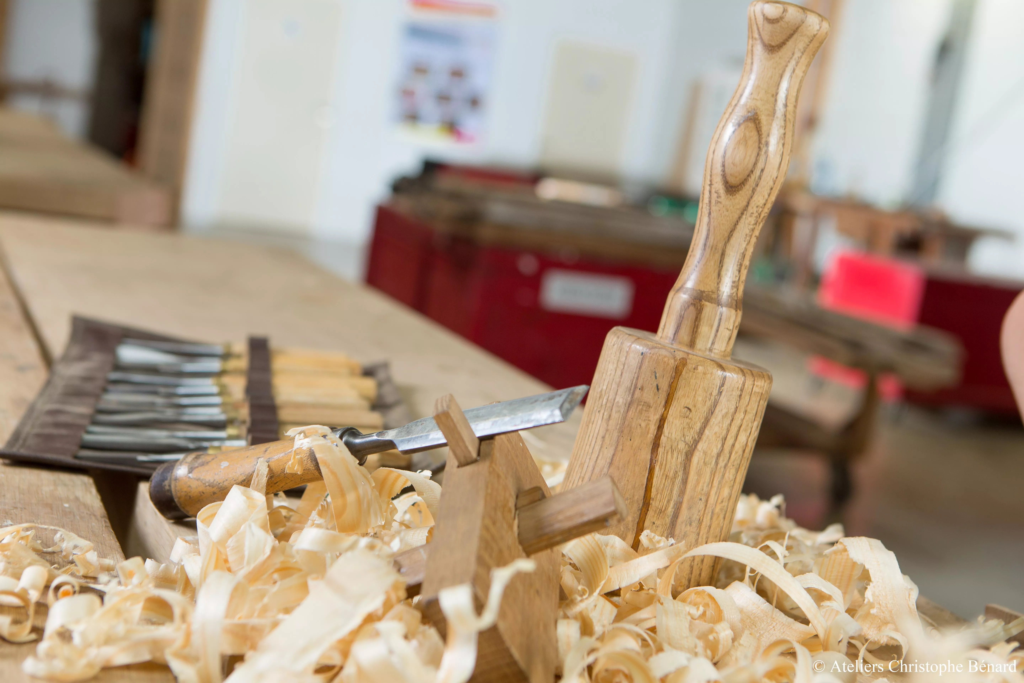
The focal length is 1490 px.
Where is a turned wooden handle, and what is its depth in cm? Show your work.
Pixel: (223, 475)
Edge pixels: (149, 492), (315, 457)
Size in pixels = √((315 − 149)² + (492 − 457)²) = 170 px
True size ≈ 10.7 cm
Depth = focal length × true size / size in pixels = 1490 × 10.7 / 170 = 93.8 cm
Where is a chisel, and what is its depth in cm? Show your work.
Pixel: (411, 437)
Edge pixels: (149, 493), (586, 391)
Size in pixels = √((586 − 149)² + (493 − 391)²) = 449 px
True size ≈ 27.4 cm
Depth = focal length × true size / size in pixels = 1490 × 27.4 / 449 = 90.9 cm
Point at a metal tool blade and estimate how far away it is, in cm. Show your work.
Pixel: (476, 421)
Edge pixels: (349, 447), (583, 396)
Size in pixels = √((583 − 349)² + (447 − 396)²) = 239 px
True size ≈ 13.3 cm
Depth = focal length × true size / size in pixels = 1490 × 13.3 / 239 = 82.9 cm
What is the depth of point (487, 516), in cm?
79.0
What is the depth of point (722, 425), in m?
0.92
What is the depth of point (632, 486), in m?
0.92
